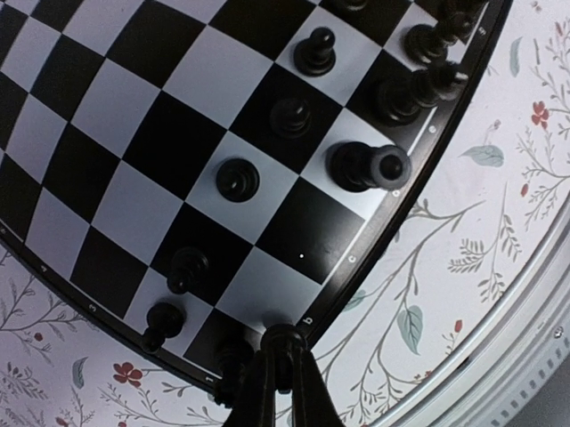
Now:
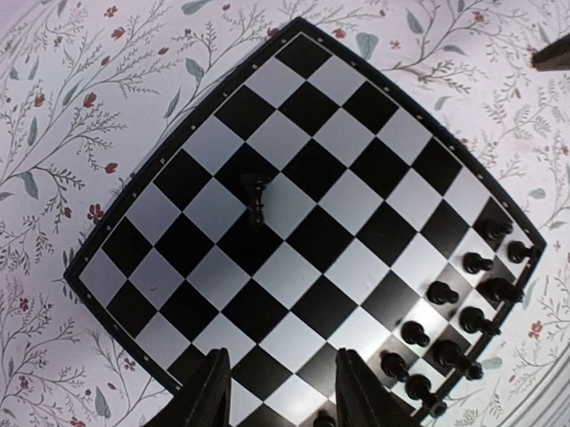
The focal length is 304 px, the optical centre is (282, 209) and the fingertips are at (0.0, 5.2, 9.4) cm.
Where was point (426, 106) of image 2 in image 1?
out of view
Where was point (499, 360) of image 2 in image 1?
[497, 152]
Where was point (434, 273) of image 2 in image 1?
out of view
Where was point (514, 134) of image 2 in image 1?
out of view
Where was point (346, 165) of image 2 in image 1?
out of view
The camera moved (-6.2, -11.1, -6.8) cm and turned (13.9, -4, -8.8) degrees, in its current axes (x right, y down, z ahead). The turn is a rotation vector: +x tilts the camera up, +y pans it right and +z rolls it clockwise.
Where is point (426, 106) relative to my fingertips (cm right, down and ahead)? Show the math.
In image 1: out of view, so can't triangulate
Depth by eye ≈ 21.7 cm
Right of the camera ≈ 11.6 cm
Down from the camera ≈ -8.3 cm
From the fingertips = (right, down, depth) − fingertips = (11.6, -8.3, 21.7) − (0.0, 5.2, 9.4) = (11.6, -13.5, 12.3) cm
If I closed now, would that point be between the fingertips? no
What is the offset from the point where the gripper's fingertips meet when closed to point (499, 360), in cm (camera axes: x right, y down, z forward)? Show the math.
In image 1: (497, 152)
Lens distortion: too large to triangulate
Depth by eye ≈ 19.4 cm
Right of the camera ≈ 18.8 cm
Down from the camera ≈ 13.1 cm
From the fingertips = (right, down, depth) − fingertips = (18.8, 13.1, 19.4) − (0.0, 5.2, 9.4) = (18.8, 7.9, 10.0) cm
If I closed now, would that point be between the fingertips? no
